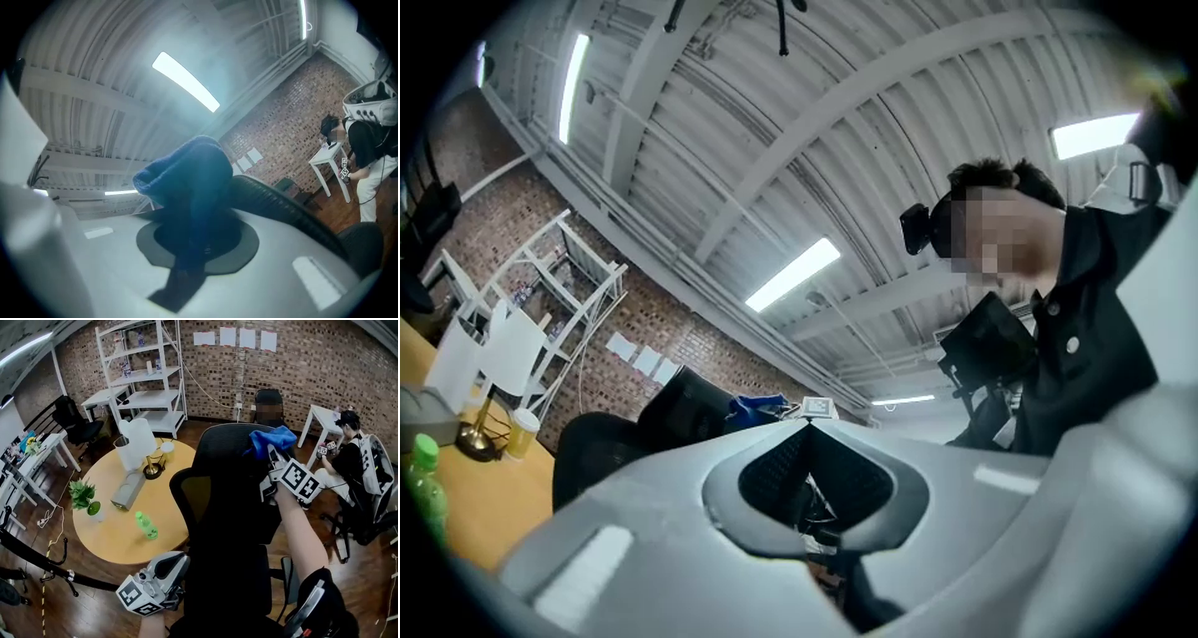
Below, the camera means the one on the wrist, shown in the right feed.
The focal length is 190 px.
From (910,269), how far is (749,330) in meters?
2.303

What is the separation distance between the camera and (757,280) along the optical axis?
8.099 feet

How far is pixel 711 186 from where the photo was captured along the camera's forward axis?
1.608 meters

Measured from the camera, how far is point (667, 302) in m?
2.098

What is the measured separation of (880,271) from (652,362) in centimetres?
275.1

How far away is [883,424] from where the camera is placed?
3.681 metres

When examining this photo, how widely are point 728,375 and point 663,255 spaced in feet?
5.786

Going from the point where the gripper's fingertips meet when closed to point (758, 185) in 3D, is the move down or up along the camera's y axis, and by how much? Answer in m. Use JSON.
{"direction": "up", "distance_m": 1.180}

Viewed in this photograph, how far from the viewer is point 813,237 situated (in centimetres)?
183.3

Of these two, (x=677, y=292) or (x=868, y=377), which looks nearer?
(x=677, y=292)

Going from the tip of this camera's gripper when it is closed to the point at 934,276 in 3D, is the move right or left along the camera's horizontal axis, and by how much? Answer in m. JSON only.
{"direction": "right", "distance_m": 1.294}

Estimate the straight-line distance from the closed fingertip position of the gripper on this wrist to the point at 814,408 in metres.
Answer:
0.300

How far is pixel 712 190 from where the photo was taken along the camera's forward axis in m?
1.639

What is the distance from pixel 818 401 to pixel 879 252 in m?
1.789

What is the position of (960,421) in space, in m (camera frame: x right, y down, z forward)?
(2.900, 1.857, 2.637)

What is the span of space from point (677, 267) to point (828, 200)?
190.1 centimetres

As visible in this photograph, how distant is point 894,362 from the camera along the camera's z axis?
267.7 cm

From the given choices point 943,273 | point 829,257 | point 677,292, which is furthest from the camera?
point 677,292

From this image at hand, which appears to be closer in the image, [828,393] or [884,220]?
[884,220]

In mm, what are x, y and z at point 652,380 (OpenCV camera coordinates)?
(-1678, 657, 1714)

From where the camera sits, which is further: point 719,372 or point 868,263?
point 719,372

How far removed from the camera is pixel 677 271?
209.7 cm

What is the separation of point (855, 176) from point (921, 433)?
4.267 meters

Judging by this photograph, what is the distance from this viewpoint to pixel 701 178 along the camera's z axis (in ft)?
5.102

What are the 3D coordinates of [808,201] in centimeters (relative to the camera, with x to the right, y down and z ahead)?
(4.4, -111.6, 156.5)

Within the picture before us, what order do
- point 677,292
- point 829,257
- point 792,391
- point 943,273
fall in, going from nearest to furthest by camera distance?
1. point 829,257
2. point 943,273
3. point 677,292
4. point 792,391

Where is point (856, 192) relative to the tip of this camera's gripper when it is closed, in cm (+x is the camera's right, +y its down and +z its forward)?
(45.0, -116.7, 129.1)
